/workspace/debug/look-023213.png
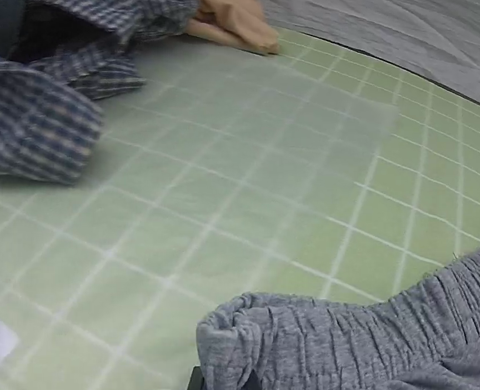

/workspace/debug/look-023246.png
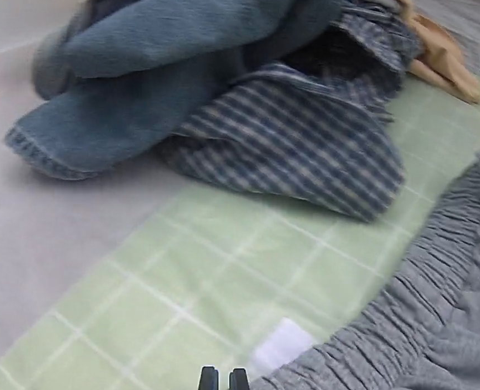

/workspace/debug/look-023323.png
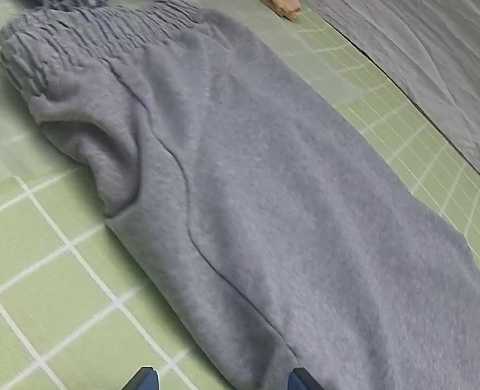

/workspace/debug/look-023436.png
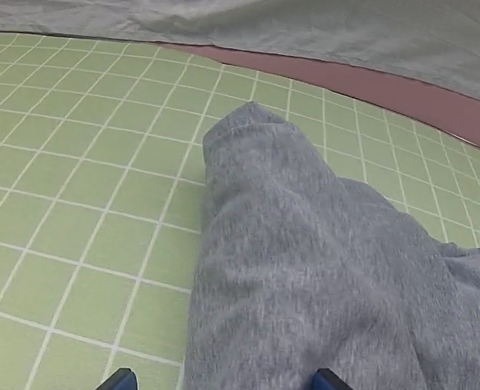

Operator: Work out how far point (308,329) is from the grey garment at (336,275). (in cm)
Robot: about 3.1 centimetres
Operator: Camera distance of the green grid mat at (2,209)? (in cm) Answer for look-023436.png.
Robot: about 25.3 centimetres
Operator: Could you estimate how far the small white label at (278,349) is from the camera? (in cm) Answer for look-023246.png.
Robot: about 20.6 centimetres
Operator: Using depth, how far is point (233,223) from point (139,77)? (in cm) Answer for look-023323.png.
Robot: about 10.8 centimetres
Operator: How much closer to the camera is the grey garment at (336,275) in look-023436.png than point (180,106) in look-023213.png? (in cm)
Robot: 16.8 centimetres
